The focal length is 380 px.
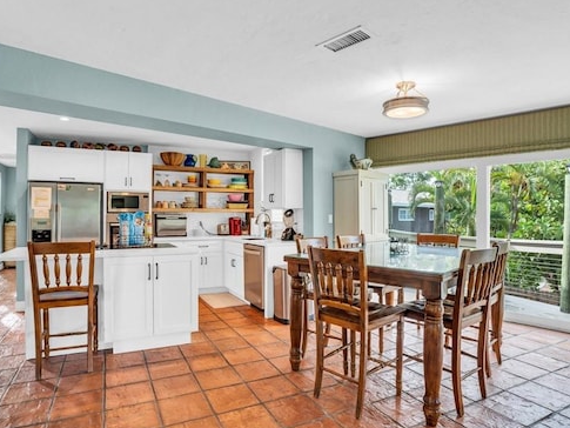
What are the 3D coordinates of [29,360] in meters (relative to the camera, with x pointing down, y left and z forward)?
(1.20, 2.10, 3.05)

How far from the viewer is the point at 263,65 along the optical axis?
3.02 metres

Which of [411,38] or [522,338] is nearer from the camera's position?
[411,38]

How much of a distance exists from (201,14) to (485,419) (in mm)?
2945

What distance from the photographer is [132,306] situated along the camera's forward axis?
327 centimetres

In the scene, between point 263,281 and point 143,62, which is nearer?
point 143,62

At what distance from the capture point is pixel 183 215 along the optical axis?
19.9 feet

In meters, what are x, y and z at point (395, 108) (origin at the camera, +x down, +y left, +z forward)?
(-0.89, -0.93, 3.22)

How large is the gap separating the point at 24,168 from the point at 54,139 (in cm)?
68

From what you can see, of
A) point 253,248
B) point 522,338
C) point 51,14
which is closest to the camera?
point 51,14

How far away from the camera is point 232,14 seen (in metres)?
2.27

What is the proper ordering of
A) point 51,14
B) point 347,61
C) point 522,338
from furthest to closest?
point 522,338, point 347,61, point 51,14

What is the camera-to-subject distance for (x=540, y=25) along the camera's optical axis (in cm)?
238

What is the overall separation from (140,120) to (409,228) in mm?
3808

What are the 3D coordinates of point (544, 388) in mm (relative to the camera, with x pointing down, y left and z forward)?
(1216, -1808, 2668)

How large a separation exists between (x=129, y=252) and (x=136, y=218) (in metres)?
0.47

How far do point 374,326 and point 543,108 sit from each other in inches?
129

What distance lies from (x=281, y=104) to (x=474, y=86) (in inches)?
72.3

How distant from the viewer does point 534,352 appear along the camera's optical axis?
11.1 ft

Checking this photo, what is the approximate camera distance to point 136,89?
3.28 metres

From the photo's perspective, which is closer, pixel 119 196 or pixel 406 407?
pixel 406 407

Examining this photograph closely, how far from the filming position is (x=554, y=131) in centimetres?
398

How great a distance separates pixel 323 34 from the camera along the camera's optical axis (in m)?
2.52
